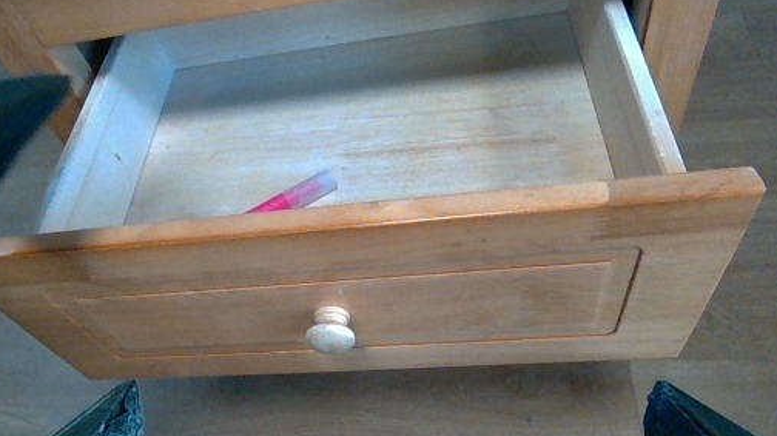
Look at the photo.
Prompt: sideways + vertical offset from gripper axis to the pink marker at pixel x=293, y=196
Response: 1.3 inches to the left / 3.7 inches down

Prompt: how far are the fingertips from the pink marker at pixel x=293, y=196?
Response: 11.9 inches

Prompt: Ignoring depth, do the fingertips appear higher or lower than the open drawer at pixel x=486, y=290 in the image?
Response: lower

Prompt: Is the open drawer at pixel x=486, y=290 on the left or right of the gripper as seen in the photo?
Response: right

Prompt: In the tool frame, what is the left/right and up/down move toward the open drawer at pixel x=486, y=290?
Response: 2.5 inches to the right / 3.5 inches down

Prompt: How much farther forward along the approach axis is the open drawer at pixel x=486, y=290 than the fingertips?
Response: 6.6 inches

